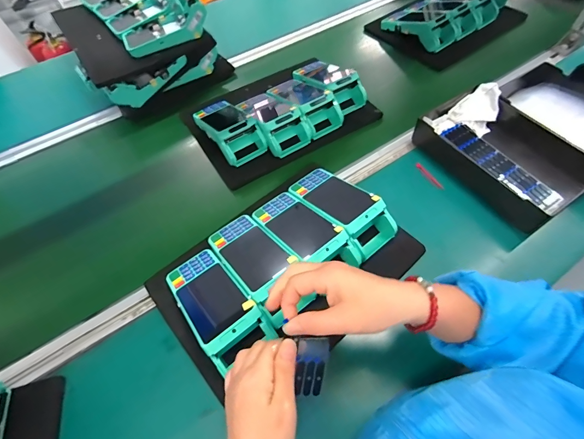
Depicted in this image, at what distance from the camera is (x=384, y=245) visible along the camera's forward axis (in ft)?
1.54

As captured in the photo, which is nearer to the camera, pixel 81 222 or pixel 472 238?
pixel 472 238

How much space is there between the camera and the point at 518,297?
287 millimetres

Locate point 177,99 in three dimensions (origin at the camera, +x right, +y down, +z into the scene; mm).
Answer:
(-267, -278, 735)

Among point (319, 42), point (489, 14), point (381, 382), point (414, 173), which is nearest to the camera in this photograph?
point (381, 382)

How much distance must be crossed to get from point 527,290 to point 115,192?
996mm

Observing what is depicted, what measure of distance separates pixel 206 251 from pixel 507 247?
47.0 centimetres

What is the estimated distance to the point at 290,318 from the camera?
0.29m

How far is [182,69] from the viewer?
66.8cm

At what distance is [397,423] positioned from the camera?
25.8 centimetres

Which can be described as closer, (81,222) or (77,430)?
(77,430)

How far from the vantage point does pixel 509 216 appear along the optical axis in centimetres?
48.5

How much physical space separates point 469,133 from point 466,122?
0.03 meters

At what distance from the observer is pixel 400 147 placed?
1.921 feet

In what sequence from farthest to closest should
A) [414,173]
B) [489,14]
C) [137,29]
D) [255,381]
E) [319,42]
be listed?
[319,42] > [489,14] > [137,29] > [414,173] > [255,381]

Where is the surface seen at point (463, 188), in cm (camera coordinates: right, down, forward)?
(28.5, -5.2, 52.3)

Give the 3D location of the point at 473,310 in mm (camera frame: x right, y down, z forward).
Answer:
(166, 83, 286)

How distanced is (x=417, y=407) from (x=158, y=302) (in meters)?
0.34

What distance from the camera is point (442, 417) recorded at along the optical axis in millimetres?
249

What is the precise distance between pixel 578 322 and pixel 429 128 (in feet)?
1.19

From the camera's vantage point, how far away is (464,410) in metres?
0.25

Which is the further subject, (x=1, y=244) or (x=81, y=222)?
(x=81, y=222)

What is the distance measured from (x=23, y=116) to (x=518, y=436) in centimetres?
118.8
